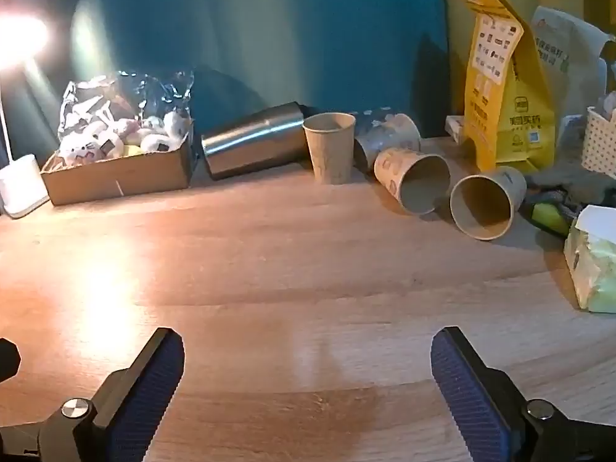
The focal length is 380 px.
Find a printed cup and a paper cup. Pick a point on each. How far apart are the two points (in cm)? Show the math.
Printed cup: pixel (417, 179), depth ≈ 43.0 cm
Paper cup: pixel (328, 131), depth ≈ 46.7 cm
Offset in the image plane ≈ 12.0 cm
Depth offset = 46.7 − 43.0 = 3.7 cm
Total distance = √(offset in the image plane² + depth offset²) = √(12.0² + 3.7²) = 12.6 cm
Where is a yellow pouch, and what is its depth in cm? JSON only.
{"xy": [509, 118], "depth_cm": 41.0}
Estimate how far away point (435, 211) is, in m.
0.435
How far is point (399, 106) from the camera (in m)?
0.605
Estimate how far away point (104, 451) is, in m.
0.062
